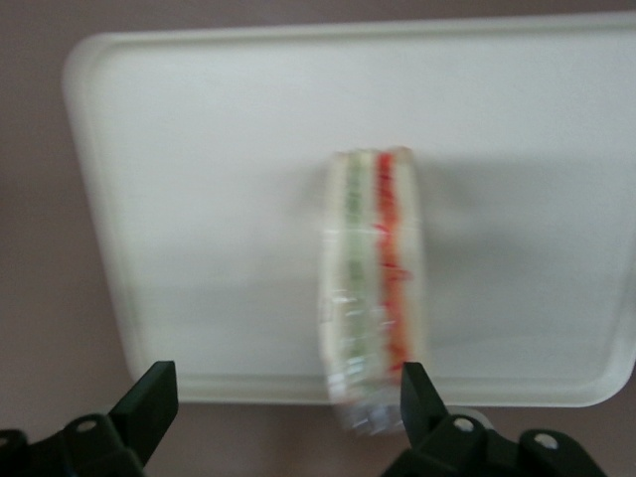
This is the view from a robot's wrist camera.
Q: How much farther into the scene does the spot at pixel (19, 145) lie than the spot at pixel (395, 166)?
[1] 3.8 cm
[2] 2.5 cm
A: 1
Q: What's the camera's distance to the tray at (198, 198)?
[1] 26.1 cm
[2] 13.0 cm
[3] 6.5 cm
[4] 3.2 cm
A: 1
Q: Please tell me the depth of the spot at pixel (86, 132) as seen from the camera.
[1] 13.9 cm
[2] 45.1 cm
[3] 25.0 cm
[4] 7.7 cm
A: 3
Q: Please verify whether the lens is less than 20 cm from the spot at pixel (413, 462).
[1] Yes
[2] No
A: 1
Q: quick q: the spot at pixel (30, 353) under 20 cm from the cam?
[1] Yes
[2] No
A: 2
Q: Who's farther from the camera here, the spot at pixel (69, 30) or the spot at pixel (152, 463)?
[1] the spot at pixel (69, 30)
[2] the spot at pixel (152, 463)
A: 2
Q: how far is it the tray at (198, 198) to the spot at pixel (69, 30)
[1] 12.3 cm
[2] 2.9 cm
[3] 6.0 cm
[4] 25.2 cm
A: 1
